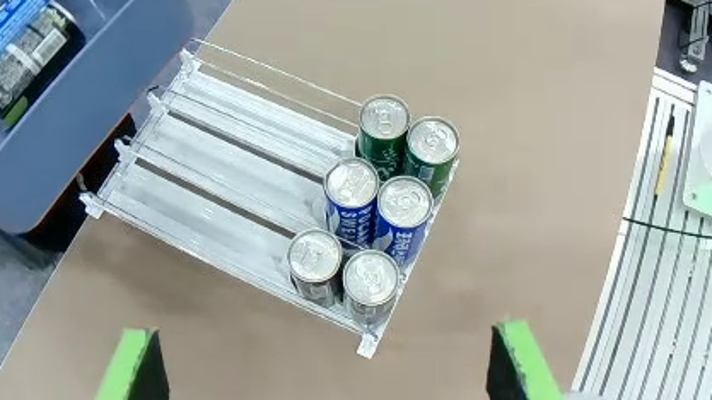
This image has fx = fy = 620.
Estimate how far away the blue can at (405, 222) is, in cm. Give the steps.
Physical span ~ 4.6 cm
Edges: (377, 214), (425, 228)
Span in pixels = sqrt((425 - 377)**2 + (228 - 214)**2) = 50 px
Distance from the camera = focal length * physical span / span in pixels = 620 * 4.6 / 50 = 57.0 cm
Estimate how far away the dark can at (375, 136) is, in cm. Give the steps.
Physical span ~ 4.5 cm
Edges: (359, 135), (405, 140)
Span in pixels = sqrt((405 - 359)**2 + (140 - 135)**2) = 46 px
Distance from the camera = focal length * physical span / span in pixels = 620 * 4.5 / 46 = 60.7 cm
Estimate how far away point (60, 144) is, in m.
0.48
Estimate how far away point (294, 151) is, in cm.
74.0
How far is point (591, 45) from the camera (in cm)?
81.2
